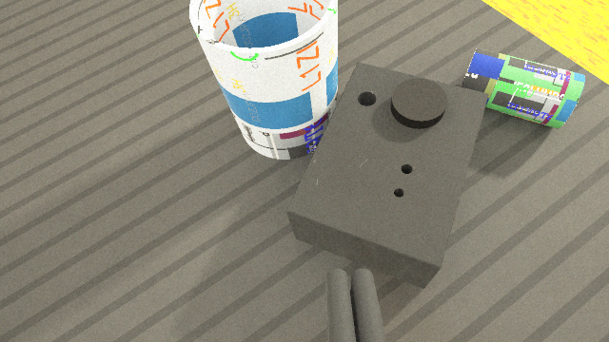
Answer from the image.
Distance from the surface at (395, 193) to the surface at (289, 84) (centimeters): 7.4
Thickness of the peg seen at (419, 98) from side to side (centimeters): 2.8
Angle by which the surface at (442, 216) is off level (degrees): 0
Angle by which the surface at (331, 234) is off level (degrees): 90
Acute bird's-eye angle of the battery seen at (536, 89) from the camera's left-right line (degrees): 26
